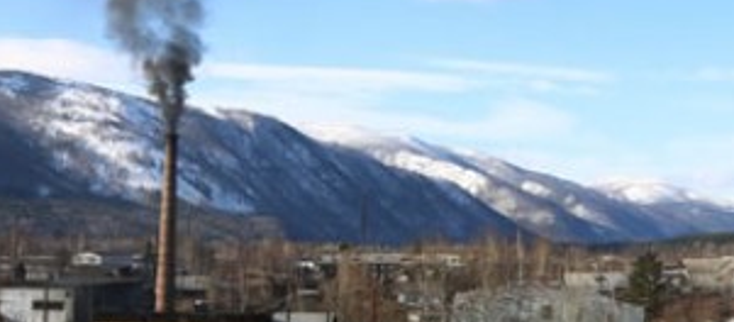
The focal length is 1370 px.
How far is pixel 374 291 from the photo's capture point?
76.6 m

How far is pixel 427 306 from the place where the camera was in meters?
69.5

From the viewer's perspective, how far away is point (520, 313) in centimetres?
5472

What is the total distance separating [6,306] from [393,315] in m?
20.0

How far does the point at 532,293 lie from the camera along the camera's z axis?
180ft

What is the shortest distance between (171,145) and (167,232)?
3993 millimetres

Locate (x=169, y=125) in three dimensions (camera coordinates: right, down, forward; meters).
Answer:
(-9.10, -1.67, 66.16)

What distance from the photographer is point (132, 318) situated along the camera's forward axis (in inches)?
2226

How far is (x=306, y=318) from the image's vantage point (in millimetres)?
61824

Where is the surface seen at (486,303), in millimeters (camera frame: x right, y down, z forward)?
(4765, 5690, 54780)

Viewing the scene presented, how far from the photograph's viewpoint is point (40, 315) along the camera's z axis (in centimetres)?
7069

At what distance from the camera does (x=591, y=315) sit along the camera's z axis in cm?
5427

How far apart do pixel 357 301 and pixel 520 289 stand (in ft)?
35.7

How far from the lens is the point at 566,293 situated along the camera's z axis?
179 ft

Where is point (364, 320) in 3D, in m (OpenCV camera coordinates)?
(-0.05, 6.55, 57.09)
